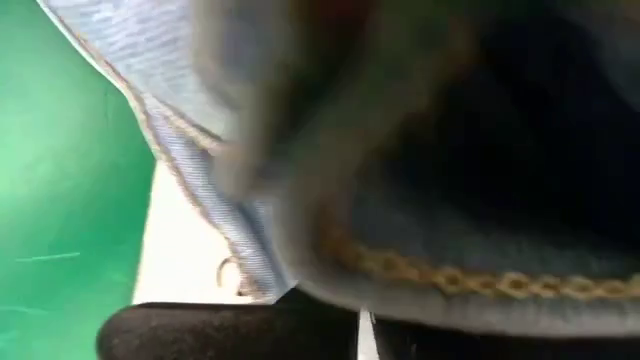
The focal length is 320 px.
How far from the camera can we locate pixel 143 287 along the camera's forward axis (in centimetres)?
12.2

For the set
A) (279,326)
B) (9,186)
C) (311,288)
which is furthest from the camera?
(9,186)

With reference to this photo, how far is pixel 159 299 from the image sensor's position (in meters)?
0.125

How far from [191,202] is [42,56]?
2.54 inches

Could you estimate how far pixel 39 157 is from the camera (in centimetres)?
10.4

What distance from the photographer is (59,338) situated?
11.1 centimetres

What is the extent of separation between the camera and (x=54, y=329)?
0.110 metres

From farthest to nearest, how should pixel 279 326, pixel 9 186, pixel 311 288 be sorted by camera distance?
1. pixel 9 186
2. pixel 311 288
3. pixel 279 326

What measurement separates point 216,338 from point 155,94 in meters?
0.095

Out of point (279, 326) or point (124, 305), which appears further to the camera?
point (124, 305)

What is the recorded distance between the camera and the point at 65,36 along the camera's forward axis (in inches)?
4.01

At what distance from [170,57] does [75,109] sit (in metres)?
0.038

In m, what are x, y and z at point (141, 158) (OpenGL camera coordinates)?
(-0.066, 0.009, -0.117)

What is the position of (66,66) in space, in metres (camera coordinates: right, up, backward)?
(-0.083, 0.038, -0.103)

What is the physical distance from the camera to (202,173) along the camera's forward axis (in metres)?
0.115

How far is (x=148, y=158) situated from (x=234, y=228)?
1.59 inches

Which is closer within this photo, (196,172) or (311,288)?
(311,288)

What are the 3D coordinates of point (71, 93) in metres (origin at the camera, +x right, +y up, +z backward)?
(-0.083, 0.030, -0.105)

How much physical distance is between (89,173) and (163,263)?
4.2cm

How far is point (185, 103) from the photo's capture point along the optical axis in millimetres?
107

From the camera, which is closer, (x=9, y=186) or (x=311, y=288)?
(x=311, y=288)

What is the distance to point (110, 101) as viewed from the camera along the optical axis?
0.361 ft
